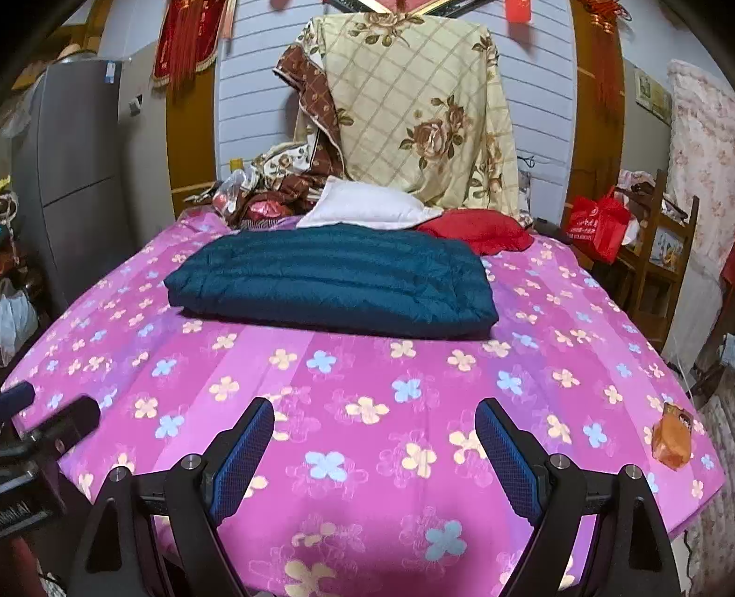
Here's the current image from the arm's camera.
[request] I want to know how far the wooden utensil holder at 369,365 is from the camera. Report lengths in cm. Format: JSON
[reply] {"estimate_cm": null}
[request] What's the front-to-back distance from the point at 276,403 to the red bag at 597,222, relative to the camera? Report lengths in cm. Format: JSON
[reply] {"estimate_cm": 61.9}
